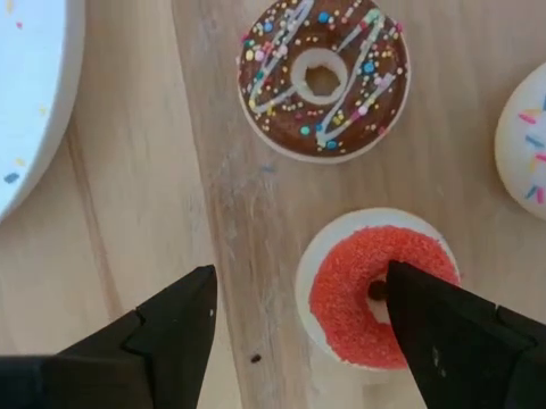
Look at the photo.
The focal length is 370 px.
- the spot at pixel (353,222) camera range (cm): 10.7
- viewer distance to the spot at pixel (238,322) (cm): 13.8
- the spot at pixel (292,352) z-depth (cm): 13.8
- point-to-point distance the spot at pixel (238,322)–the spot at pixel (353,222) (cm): 6.2
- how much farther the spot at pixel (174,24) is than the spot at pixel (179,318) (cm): 5.1
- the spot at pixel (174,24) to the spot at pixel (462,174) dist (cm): 10.7
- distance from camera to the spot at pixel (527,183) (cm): 10.3
